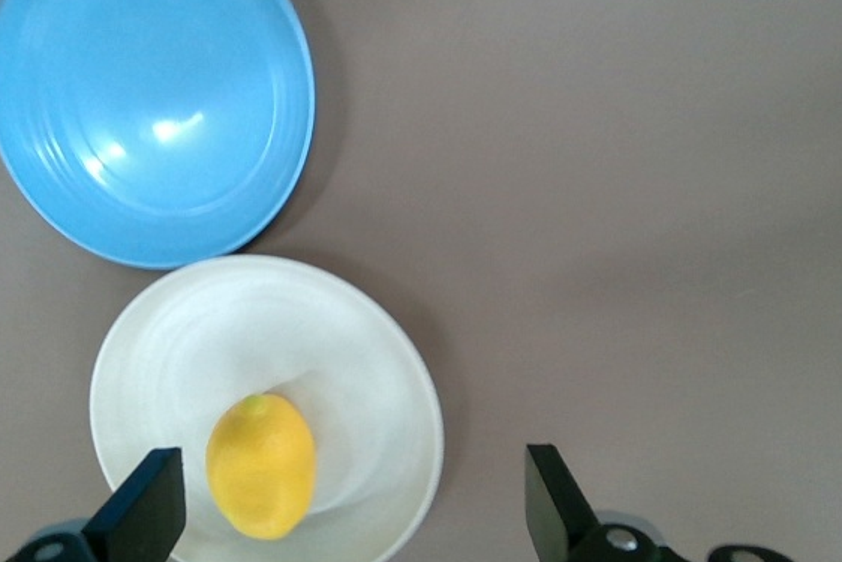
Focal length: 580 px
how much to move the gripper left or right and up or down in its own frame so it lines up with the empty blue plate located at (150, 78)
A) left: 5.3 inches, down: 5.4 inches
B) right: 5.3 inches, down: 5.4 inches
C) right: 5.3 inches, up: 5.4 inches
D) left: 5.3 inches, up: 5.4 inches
D) left: 5.3 inches, up: 5.4 inches
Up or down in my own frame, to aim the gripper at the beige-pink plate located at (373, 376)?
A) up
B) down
B) down
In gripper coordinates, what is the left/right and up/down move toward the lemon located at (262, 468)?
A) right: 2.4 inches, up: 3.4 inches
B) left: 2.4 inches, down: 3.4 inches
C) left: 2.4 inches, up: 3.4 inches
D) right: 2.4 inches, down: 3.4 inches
B) left: 2.4 inches, down: 3.4 inches
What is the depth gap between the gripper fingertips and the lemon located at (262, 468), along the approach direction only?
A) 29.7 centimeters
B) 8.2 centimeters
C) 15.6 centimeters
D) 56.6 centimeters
C) 15.6 centimeters
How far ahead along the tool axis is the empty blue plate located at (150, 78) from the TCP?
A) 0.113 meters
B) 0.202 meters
B) 0.202 meters
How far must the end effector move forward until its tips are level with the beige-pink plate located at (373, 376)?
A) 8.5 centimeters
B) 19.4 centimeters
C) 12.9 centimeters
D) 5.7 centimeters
B) 19.4 centimeters
